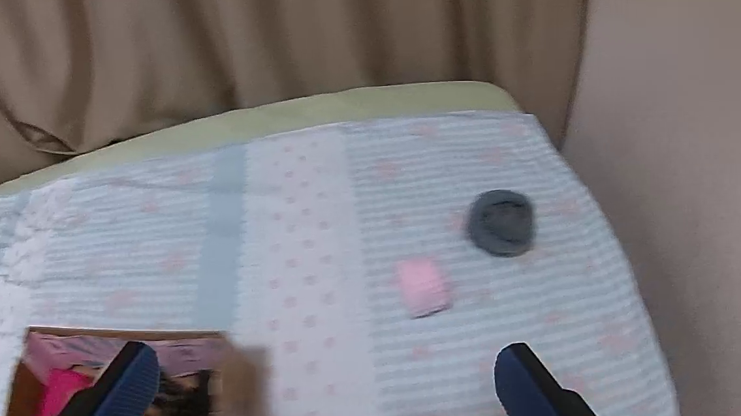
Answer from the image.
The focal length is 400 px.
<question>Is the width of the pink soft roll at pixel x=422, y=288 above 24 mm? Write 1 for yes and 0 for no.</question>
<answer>1</answer>
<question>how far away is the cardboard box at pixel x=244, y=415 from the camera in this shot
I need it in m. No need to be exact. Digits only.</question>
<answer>0.41</answer>
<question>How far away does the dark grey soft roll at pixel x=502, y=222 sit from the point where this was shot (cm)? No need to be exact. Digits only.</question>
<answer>46</answer>
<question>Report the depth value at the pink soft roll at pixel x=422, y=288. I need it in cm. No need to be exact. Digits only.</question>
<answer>45</answer>
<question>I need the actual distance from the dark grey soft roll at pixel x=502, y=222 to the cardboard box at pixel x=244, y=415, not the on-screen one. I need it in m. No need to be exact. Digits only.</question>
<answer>0.38</answer>
